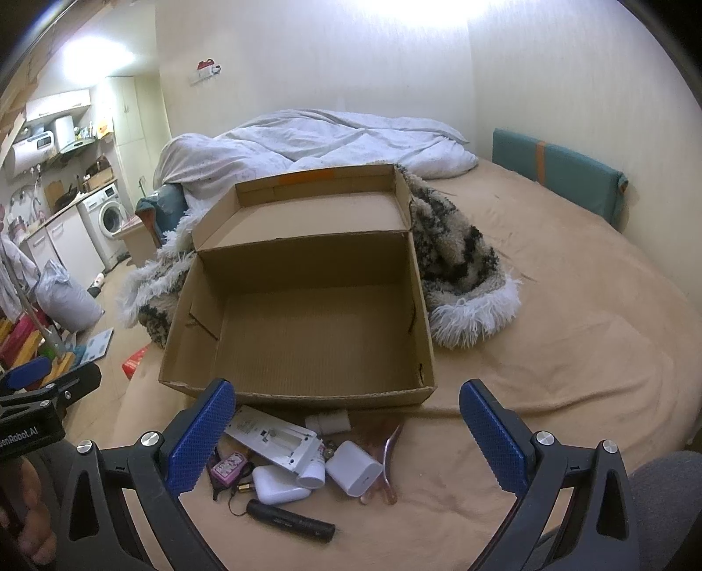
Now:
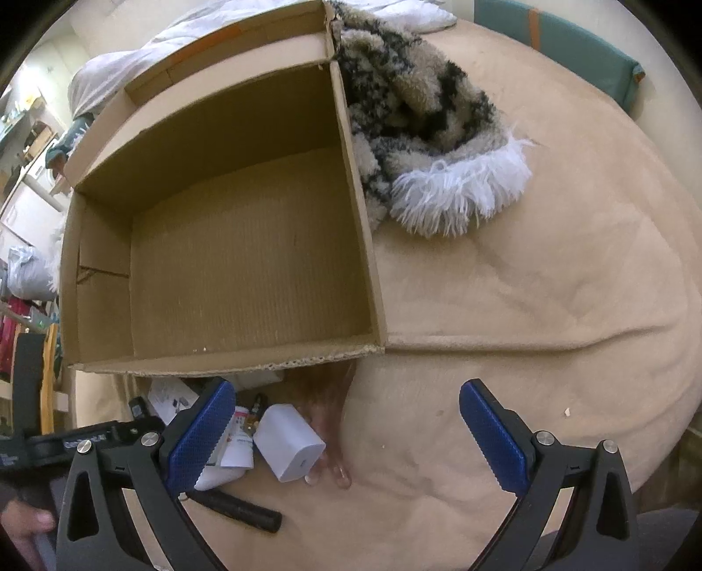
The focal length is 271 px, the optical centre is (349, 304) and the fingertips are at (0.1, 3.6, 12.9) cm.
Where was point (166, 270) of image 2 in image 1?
[258, 345]
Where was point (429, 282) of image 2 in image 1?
[451, 377]
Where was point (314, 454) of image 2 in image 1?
[375, 472]
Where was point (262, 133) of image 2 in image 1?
[354, 267]
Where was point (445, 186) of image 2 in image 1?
[464, 314]
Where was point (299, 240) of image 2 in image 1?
[369, 344]
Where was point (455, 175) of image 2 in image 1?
[470, 307]
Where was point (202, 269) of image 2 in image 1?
[291, 350]
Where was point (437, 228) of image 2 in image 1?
[457, 342]
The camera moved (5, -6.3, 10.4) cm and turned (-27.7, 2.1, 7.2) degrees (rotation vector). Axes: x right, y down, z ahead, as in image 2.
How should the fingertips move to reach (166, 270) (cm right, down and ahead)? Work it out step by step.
Same point in image 1: (258, 345)
Lens distortion: too large to triangulate
Estimated depth ≈ 23.2 cm
Right of the camera ≈ -18.8 cm
Down from the camera ≈ -3.5 cm
Offset = (right, down, depth) - fingertips = (-18.8, -3.5, 23.2) - (0.1, 3.6, 12.9) = (-18.9, -7.1, 10.3) cm
If I closed now, would that point be between the fingertips? no
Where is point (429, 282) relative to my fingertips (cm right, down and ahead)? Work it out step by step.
Same point in image 1: (451, 377)
Lens distortion: too large to triangulate
Estimated depth ≈ 20.6 cm
Right of the camera ≈ 6.3 cm
Down from the camera ≈ -1.7 cm
Offset = (right, down, depth) - fingertips = (6.3, -1.7, 20.6) - (0.1, 3.6, 12.9) = (6.2, -5.3, 7.7) cm
If I closed now, would that point be between the fingertips? no
